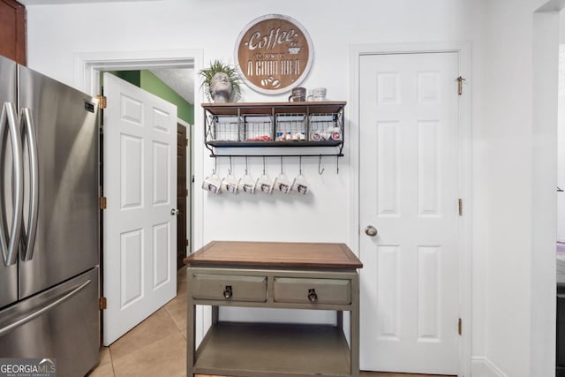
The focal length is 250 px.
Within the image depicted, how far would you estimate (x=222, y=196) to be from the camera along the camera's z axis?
176cm

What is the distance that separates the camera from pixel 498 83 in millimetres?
1541

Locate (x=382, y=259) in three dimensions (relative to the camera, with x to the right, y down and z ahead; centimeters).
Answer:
(66, 47, 168)

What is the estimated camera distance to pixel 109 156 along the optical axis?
1.88 meters

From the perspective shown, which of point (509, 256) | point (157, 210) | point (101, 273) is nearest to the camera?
point (509, 256)

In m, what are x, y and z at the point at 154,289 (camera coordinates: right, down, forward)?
(-1.19, 0.94, 2.38)

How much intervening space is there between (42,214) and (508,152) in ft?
8.41

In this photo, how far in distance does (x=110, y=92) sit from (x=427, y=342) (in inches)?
112

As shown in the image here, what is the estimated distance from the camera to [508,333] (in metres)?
1.48

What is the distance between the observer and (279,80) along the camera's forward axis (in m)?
1.72

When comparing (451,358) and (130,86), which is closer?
(451,358)

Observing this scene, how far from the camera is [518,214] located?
142 cm

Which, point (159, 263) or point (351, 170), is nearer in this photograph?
point (351, 170)

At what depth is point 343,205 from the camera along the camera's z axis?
1.70 metres

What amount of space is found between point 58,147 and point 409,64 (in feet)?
7.05

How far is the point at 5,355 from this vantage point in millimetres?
1150

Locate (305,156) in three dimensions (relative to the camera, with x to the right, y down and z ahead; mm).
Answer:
(150, -211, 1689)

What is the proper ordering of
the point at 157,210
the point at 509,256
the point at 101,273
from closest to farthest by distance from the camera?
the point at 509,256 < the point at 101,273 < the point at 157,210

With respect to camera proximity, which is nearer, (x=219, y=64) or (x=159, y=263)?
(x=219, y=64)

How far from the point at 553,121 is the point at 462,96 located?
1.54ft

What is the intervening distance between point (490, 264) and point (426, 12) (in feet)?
5.49

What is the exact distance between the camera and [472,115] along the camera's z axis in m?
1.64

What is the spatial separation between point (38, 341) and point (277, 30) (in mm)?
2225
